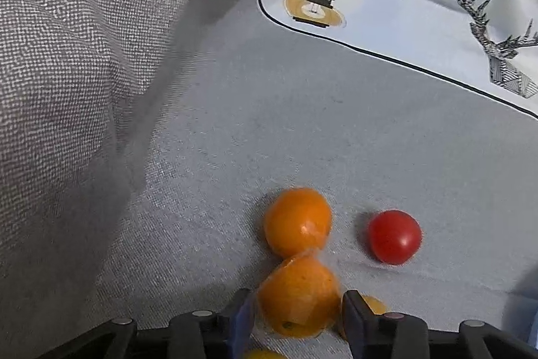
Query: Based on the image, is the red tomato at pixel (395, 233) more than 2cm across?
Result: yes
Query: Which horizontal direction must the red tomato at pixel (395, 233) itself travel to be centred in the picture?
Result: left
